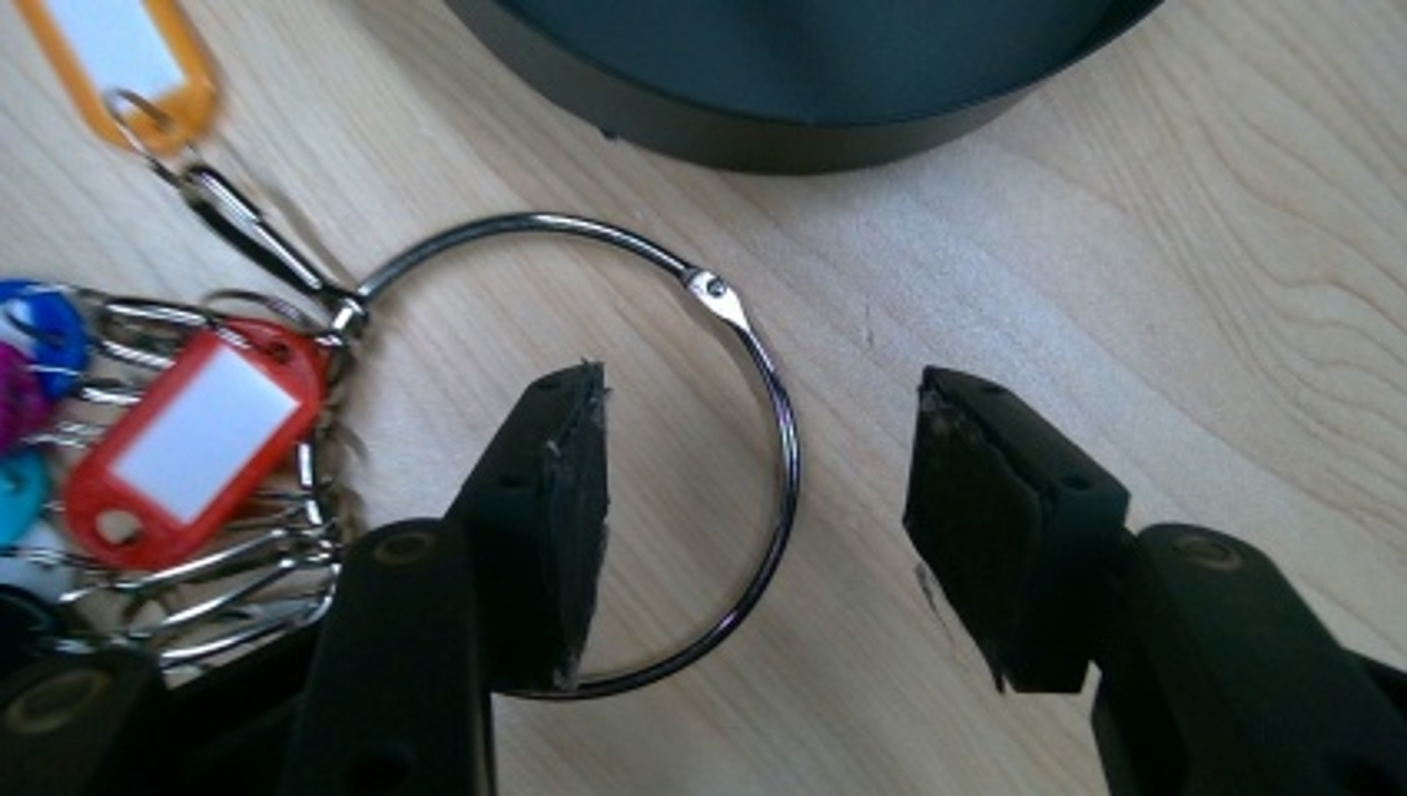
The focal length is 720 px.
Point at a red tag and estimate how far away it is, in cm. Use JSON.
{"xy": [197, 442], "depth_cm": 11.4}
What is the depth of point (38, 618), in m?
0.11
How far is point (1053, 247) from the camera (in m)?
0.14
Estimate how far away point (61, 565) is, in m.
0.12
